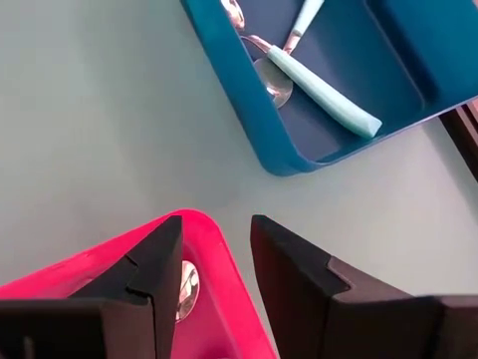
The separation between the fingertips and the shiny silver spoon at pixel x=278, y=84 measures 0.20 m.
Relative to the end effector, the blue bin at pixel x=410, y=55 falls on the right.
The forward offset of the blue bin at pixel x=410, y=55 from the gripper's fingertips along the tool axis is 0.22 m.
For the fingers to point right at the shallow pink plastic bin at pixel x=220, y=332, the wrist-cam view says move down.
